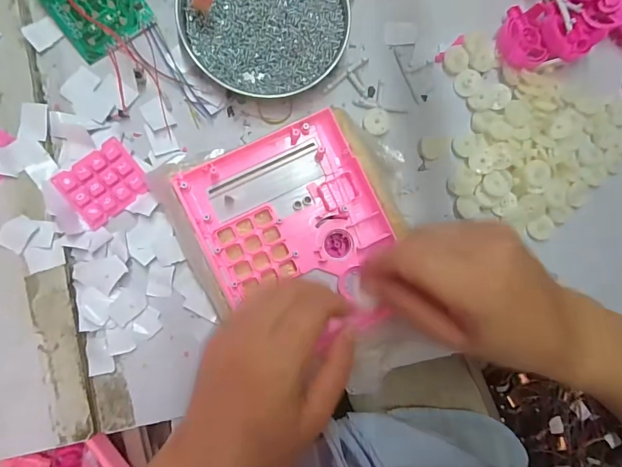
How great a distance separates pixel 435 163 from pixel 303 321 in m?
0.21

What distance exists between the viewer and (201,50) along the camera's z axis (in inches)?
12.89

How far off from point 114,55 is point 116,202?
4.83 inches

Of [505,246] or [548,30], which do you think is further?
[548,30]

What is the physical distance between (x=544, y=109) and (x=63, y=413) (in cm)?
47.1

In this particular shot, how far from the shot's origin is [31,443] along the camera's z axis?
12.16 inches

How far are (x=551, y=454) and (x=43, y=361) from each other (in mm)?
773

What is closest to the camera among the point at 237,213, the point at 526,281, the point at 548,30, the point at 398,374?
the point at 526,281

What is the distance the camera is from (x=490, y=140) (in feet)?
1.16

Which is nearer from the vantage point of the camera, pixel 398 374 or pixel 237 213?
pixel 237 213

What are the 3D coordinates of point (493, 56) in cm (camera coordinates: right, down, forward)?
(16.4, -15.9, 35.9)

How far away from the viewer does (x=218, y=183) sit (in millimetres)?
308

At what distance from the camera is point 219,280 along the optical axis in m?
0.30

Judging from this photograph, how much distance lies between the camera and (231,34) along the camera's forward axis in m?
0.34

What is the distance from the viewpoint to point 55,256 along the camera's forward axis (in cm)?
31.3

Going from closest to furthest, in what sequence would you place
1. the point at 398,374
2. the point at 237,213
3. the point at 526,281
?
the point at 526,281 → the point at 237,213 → the point at 398,374

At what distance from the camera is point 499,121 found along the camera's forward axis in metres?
0.35

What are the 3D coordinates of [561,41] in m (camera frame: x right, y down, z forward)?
(0.217, -0.166, 0.345)

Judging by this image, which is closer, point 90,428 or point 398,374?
point 90,428

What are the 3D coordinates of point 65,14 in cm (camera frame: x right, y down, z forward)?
(-19.6, -17.5, 31.9)

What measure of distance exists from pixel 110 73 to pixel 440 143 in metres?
0.29

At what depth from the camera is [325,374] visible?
23.2cm

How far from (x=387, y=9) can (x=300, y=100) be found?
11.6 centimetres
